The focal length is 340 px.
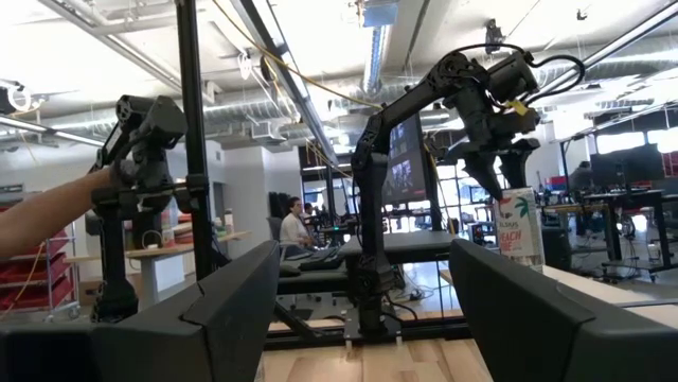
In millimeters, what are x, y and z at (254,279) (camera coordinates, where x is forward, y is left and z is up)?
(82, 19, -21)

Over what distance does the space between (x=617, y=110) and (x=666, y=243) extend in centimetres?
218.0

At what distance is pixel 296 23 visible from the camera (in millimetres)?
3322

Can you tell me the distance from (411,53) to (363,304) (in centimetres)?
408.8

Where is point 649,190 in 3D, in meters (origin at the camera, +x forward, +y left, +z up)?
(4.035, -3.726, 0.028)

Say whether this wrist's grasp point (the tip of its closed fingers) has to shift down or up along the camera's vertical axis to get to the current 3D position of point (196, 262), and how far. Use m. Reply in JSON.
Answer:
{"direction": "down", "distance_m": 0.126}

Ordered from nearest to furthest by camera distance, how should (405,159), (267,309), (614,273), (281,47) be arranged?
(267,309)
(405,159)
(281,47)
(614,273)

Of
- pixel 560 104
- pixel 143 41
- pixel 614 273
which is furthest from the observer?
pixel 560 104

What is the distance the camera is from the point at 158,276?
2577 mm

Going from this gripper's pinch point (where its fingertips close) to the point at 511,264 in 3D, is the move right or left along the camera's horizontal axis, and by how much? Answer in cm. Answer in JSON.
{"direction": "right", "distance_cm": 3.3}

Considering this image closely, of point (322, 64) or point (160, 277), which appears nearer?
point (160, 277)

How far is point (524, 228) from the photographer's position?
54.0cm

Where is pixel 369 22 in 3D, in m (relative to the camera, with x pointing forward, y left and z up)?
(2.774, -0.277, 1.372)

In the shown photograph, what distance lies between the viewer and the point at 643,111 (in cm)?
499.4

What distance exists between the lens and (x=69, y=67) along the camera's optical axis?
3640 mm

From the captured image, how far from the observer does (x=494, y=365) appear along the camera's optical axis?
8.3 cm

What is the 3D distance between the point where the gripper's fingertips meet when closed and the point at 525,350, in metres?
0.050

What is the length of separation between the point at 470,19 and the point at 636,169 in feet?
8.810

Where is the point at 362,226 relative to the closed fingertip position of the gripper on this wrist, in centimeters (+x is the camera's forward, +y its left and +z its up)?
(63.8, -5.0, -5.4)

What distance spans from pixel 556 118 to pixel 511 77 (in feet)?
18.533

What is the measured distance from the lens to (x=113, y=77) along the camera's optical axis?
3952mm

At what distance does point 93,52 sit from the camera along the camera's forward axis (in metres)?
3.430

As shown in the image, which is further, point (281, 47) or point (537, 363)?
point (281, 47)

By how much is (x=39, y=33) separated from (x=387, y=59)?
3.552 metres

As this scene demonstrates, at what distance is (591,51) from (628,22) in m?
0.427

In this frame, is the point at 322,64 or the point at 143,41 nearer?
the point at 143,41

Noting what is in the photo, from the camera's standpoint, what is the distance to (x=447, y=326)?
0.735 m
